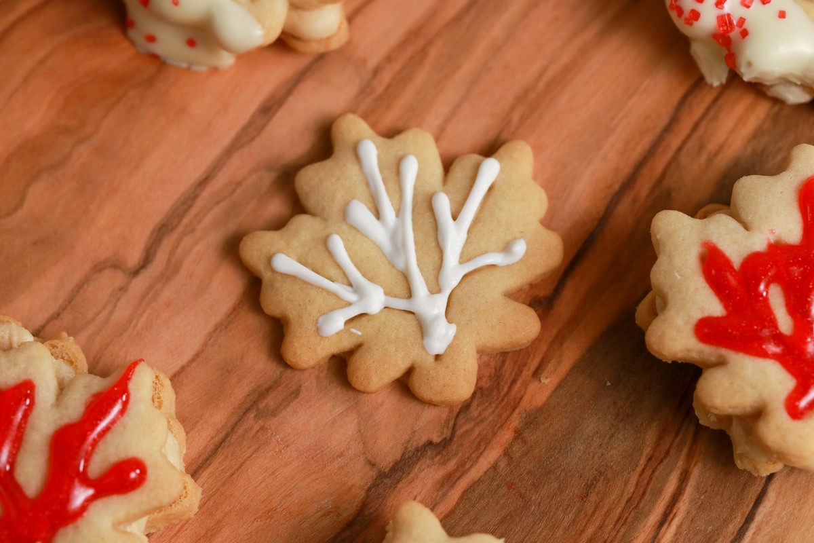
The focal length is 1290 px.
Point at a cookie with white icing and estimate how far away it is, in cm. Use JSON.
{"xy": [406, 261], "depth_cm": 25.8}
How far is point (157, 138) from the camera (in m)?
0.27
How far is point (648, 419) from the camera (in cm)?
25.6
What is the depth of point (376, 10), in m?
0.28
